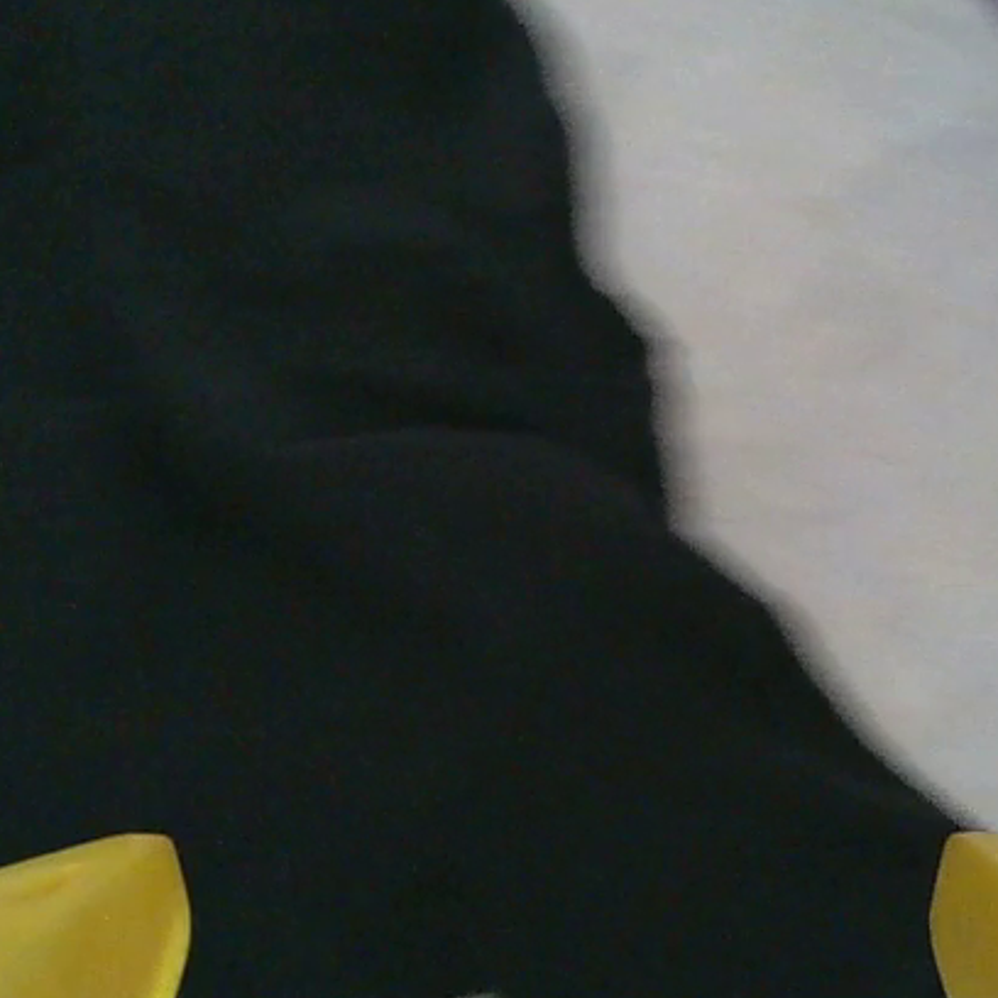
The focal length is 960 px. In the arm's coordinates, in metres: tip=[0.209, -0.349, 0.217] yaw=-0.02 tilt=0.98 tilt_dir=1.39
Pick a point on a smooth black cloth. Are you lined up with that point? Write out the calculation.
Smooth black cloth: at (226, 495)
Spot straight below the gripper: (384, 993)
Gap right in the picture ≈ -0.062 m
Gap up in the picture ≈ 0.142 m
Picture right, in the arm's axes = (cos(yaw), sin(yaw)) = (cos(-0.02), sin(-0.02)) = (1.000, -0.020)
Picture up, in the arm's axes = (-sin(yaw), cos(yaw)) = (0.020, 1.000)
Move = gap right * picture right + gap up * picture up = -0.062 * (1.000, -0.020) + 0.142 * (0.020, 1.000) = (-0.059, 0.143) m
Goal = tip + move = (0.209, -0.349) + (-0.059, 0.143) = (0.150, -0.206) m
Length of the move = sqrt((-0.059)^2 + 0.143^2) = 0.155 m
Lined up (within 0.02 m)? 0.155 >= 0.02, so no
